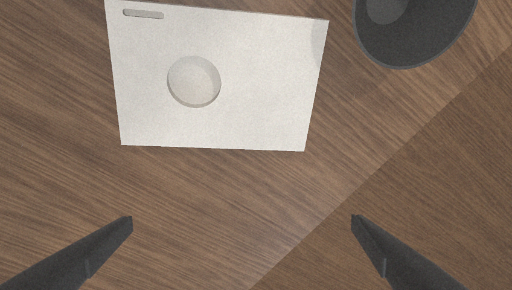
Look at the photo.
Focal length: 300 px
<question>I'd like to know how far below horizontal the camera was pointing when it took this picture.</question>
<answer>about 62°</answer>
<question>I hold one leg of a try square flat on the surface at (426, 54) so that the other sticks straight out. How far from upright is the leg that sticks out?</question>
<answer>about 64°</answer>
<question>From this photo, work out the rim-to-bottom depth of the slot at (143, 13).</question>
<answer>about 0.5 cm</answer>
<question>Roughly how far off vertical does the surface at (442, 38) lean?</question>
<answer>about 29°</answer>
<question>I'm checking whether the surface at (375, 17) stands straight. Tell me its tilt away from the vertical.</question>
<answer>about 90°</answer>
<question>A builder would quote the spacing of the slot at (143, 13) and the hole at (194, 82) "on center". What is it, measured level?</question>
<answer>about 7.1 cm</answer>
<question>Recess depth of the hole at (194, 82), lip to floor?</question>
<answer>about 1.1 cm</answer>
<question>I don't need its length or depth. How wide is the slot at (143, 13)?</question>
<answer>about 0.6 cm</answer>
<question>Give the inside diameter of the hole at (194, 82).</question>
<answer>about 5.1 cm</answer>
